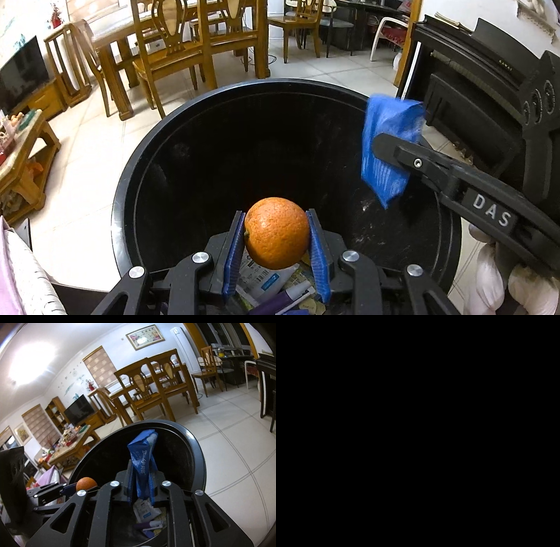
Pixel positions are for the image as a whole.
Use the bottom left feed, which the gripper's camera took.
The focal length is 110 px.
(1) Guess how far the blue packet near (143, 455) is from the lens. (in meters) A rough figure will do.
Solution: 0.10m.
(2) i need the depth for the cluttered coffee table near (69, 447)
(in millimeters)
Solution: Maybe 1675mm.
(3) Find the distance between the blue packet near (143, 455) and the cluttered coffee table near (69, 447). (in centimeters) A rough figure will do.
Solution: Looks like 204cm.
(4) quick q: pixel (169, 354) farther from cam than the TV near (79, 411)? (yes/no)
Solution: No
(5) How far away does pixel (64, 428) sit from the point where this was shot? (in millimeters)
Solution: That's 3612mm.
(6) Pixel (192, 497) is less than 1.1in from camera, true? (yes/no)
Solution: No
